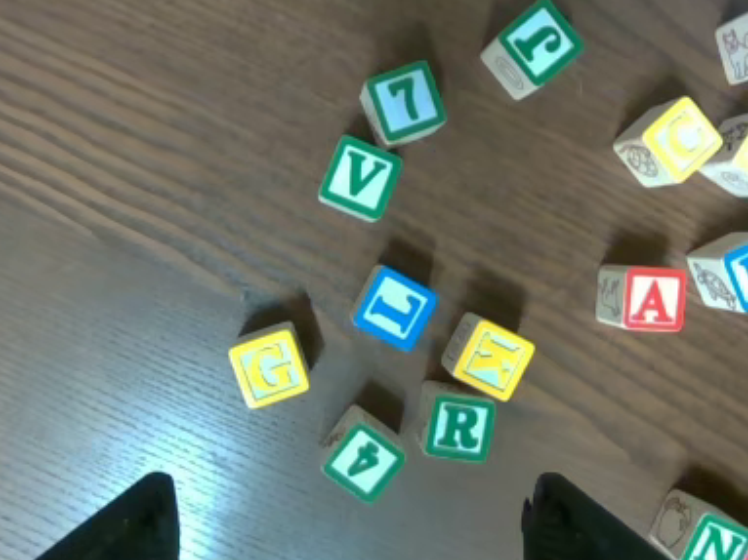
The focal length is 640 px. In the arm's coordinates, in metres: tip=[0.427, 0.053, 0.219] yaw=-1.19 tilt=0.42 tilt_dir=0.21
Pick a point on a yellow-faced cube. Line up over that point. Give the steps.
Yellow-faced cube: at (266, 354)
Where the gripper would land: (308, 331)
Error right in the image ≈ -0.020 m
Error up in the image ≈ -0.006 m
Image right, in the arm's axes = (cos(yaw), sin(yaw)) = (cos(-1.19), sin(-1.19)) = (0.372, -0.928)
Image up, in the arm's axes = (-sin(yaw), cos(yaw)) = (0.928, 0.372)
Move = error right × image right + error up × image up = -0.020 × (0.372, -0.928) + (-0.006) × (0.928, 0.372) = (-0.013, 0.016) m
New position = tip + move = (0.427, 0.053) + (-0.013, 0.016) = (0.414, 0.069) m
Distance to move = √((-0.013)² + 0.016²) = 0.021 m
Lined up already (within 0.02 m)? 0.021 ≥ 0.02, so no
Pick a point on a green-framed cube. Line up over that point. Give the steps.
Green-framed cube: at (401, 98)
Where the gripper would land: (308, 331)
Error right in the image ≈ 0.039 m
Error up in the image ≈ 0.109 m
Image right, in the arm's axes = (cos(yaw), sin(yaw)) = (cos(-1.19), sin(-1.19)) = (0.372, -0.928)
Image up, in the arm's axes = (-sin(yaw), cos(yaw)) = (0.928, 0.372)
Move = error right × image right + error up × image up = 0.039 × (0.372, -0.928) + 0.109 × (0.928, 0.372) = (0.116, 0.004) m
New position = tip + move = (0.427, 0.053) + (0.116, 0.004) = (0.543, 0.057) m
Distance to move = √(0.116² + 0.004²) = 0.116 m
Lined up already (within 0.02 m)? 0.116 ≥ 0.02, so no
